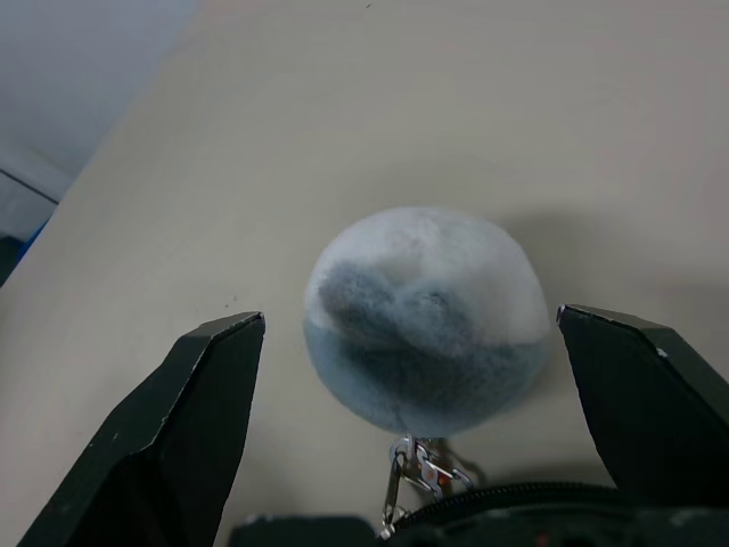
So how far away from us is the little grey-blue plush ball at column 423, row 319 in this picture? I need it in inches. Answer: Looks like 4.0 inches.
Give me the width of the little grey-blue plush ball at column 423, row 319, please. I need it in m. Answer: Around 0.062 metres, I'd say.
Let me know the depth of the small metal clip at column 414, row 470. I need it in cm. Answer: 14.4 centimetres.
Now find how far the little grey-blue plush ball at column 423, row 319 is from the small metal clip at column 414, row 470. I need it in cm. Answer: Somewhere around 6.8 centimetres.
